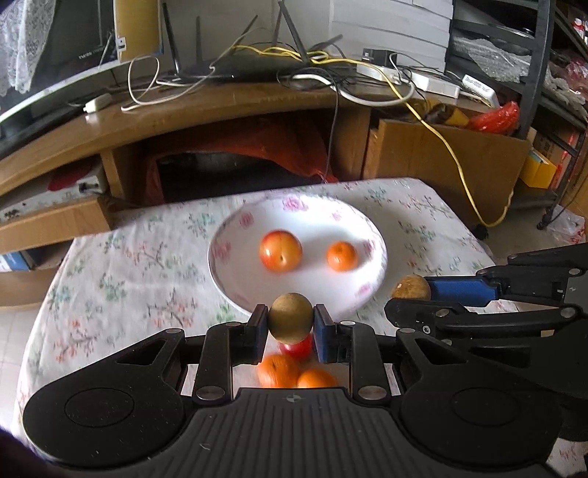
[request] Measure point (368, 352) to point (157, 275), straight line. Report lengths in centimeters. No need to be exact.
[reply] About 28 centimeters, straight-line.
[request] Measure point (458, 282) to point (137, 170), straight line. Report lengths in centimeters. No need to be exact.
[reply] About 46 centimeters, straight-line.
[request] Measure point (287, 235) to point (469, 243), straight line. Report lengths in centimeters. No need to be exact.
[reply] About 25 centimeters, straight-line.
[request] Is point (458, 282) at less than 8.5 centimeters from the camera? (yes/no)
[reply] no
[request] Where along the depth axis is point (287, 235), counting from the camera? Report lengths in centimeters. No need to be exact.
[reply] Roughly 28 centimeters from the viewpoint.
